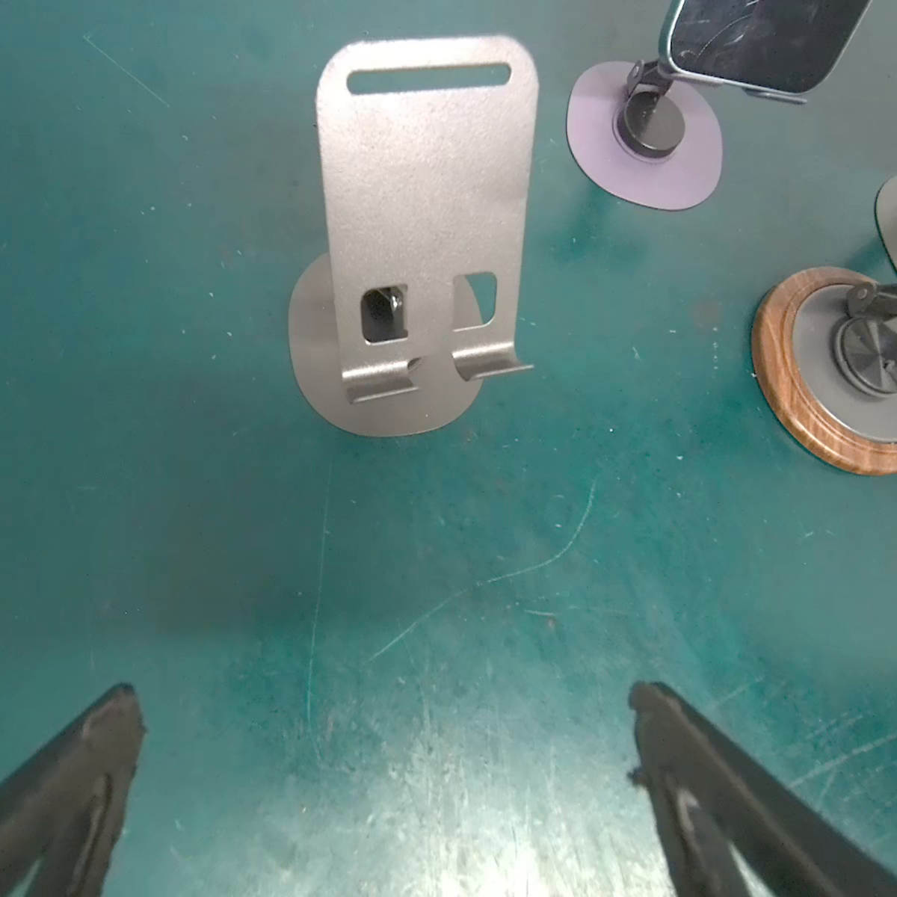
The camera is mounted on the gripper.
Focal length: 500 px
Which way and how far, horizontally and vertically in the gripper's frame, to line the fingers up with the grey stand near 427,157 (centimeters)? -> right by 1.2 / up by 8.9
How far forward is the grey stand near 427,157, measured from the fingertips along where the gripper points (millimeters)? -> 85
